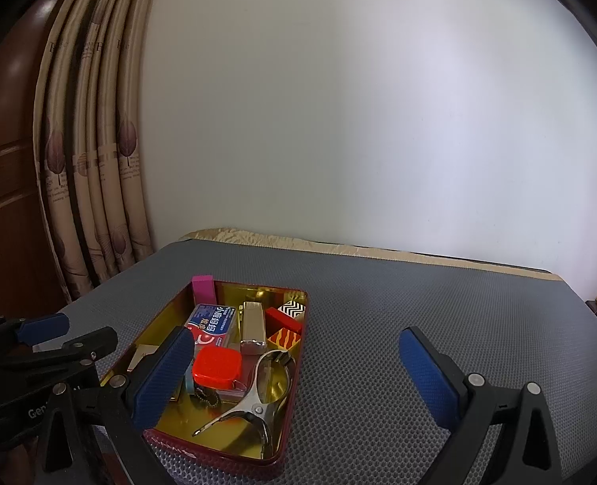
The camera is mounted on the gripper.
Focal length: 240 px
(1) Is the point at (421, 378) less than 0.044 m out from the lens?
Solution: no
(2) Are the camera and the point at (218, 118) separated by more than 1 m?
Solution: no
(3) How far into the scene is the metal clamp, counting from the camera, in m?
Solution: approximately 0.170 m
(4) Where in the image do you see a red square case, and how far from the camera (in m)?
Solution: (217, 365), 0.201 m
(5) So how far away from us is the blue floss box in this picture, in m?
Solution: approximately 0.276 m
